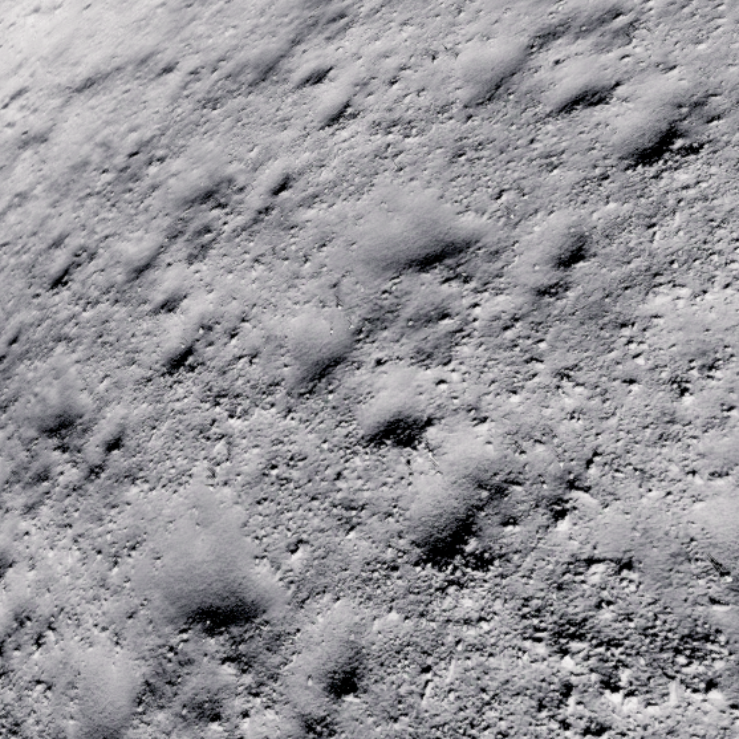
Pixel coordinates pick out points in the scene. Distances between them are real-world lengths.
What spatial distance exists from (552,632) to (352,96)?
676 centimetres

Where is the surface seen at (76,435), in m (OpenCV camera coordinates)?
(-4.06, 0.92, 6.04)

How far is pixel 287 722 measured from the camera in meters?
3.45

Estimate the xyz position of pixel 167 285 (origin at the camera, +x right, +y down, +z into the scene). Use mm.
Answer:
(-2964, -1237, 6366)

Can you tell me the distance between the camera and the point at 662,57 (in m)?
4.31

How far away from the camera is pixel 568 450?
3.31 m

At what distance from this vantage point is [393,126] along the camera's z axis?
5590 mm

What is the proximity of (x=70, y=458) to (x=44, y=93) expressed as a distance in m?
10.8

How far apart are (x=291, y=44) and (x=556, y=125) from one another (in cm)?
510

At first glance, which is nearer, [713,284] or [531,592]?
[531,592]

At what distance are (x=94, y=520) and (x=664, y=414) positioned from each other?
6.13 m

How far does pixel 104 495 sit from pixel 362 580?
12.1 ft

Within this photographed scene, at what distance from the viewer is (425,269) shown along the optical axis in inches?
178

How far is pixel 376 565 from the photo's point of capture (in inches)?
142

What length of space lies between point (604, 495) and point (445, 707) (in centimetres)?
191

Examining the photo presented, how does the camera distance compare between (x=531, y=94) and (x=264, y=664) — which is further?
(x=531, y=94)

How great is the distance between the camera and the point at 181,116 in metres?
7.96

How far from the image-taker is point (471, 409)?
148 inches

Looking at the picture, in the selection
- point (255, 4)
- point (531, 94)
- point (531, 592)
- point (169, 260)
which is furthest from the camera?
point (255, 4)

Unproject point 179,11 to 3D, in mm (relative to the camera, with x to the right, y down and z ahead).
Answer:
(-4107, -7801, 9340)

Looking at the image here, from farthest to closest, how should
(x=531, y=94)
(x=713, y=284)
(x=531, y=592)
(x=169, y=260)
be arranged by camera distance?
(x=169, y=260) → (x=531, y=94) → (x=713, y=284) → (x=531, y=592)

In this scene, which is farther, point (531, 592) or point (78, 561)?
point (78, 561)

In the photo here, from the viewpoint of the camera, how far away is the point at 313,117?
20.6 ft
